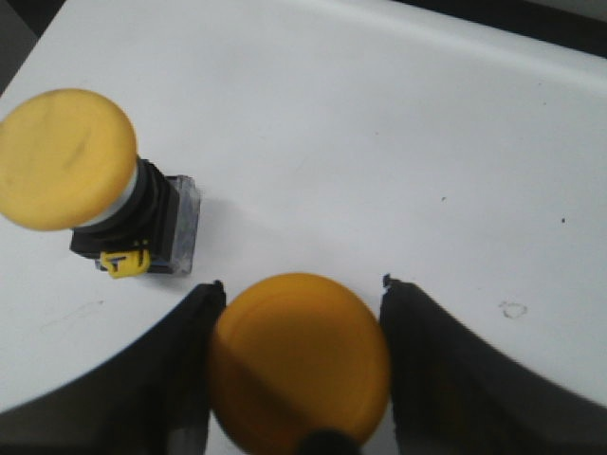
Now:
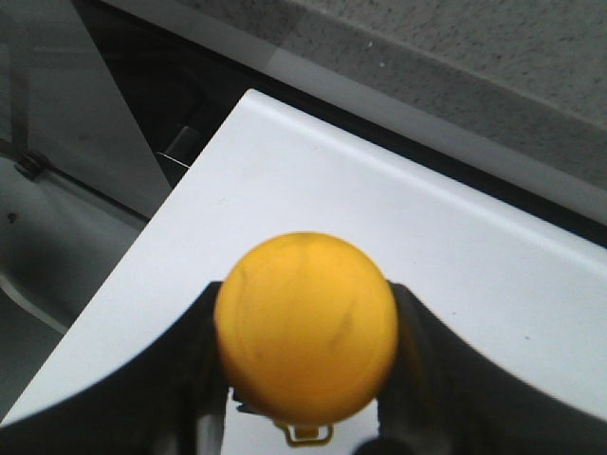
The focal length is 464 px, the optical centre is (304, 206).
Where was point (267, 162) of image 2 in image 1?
[150, 20]
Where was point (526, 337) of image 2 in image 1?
[552, 217]
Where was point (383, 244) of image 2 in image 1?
[326, 112]
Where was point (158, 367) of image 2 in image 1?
on the gripper
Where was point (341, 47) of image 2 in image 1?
out of view
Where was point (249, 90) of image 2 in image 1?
out of view
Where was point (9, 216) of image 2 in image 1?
out of view
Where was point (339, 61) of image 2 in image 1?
out of view
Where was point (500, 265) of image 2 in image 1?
[503, 118]
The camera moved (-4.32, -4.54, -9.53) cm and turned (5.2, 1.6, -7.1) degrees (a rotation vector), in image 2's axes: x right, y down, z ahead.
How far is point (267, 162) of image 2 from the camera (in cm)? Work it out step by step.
Match in image 1: (150, 20)
Lens distortion: small
With the camera's turn undone = (150, 20) rotated by (-5.2, -1.6, 7.1) degrees = (162, 48)
Disparity in y = 48 - 162 = -114 px
Pixels from centre = 48 - 206 = -158 px
Depth = (focal length * move down - pixels from centre * move ahead) / disparity = (464 * (-4.54) - (-158) * (-9.53)) / (-114) = (-2106.56 - 1505.74) / (-114) = -3612.3 / (-114) = 31.7 cm
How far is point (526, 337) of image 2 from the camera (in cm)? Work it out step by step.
Match in image 1: (552, 217)
Lens distortion: small
With the camera's turn undone = (552, 217) rotated by (-5.2, -1.6, 7.1) degrees = (532, 289)
Disparity in y = 289 - 337 = -48 px
Pixels from centre = 289 - 206 = 83 px
Depth = (focal length * move down - pixels from centre * move ahead) / disparity = (464 * (-4.54) - 83 * (-9.53)) / (-48) = (-2106.56 - (-790.99)) / (-48) = -1315.57 / (-48) = 27.4 cm
